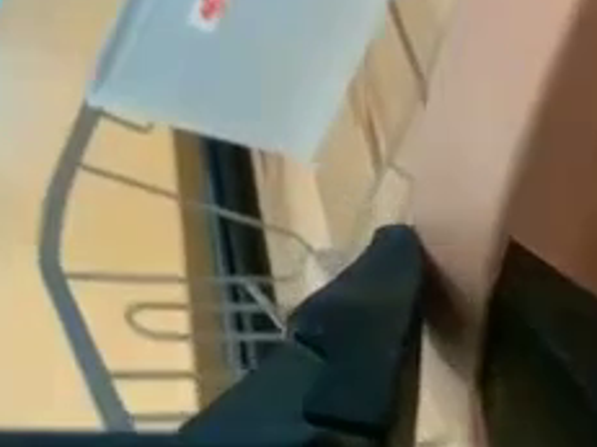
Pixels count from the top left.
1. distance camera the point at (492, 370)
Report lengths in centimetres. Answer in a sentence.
Seen from the camera, the point at (492, 370) lies at a depth of 9.7cm.
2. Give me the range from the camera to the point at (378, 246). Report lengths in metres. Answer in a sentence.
The point at (378, 246) lies at roughly 0.104m from the camera.
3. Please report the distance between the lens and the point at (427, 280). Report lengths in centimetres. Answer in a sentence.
The camera sees the point at (427, 280) at a depth of 10.1cm.
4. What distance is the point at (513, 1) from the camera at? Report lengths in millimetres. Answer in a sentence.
Looking through the camera, the point at (513, 1) is about 89mm away.
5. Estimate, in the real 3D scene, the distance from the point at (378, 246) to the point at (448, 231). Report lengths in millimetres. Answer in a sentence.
Between the point at (378, 246) and the point at (448, 231), the distance is 10mm.
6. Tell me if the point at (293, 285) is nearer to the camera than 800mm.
Yes
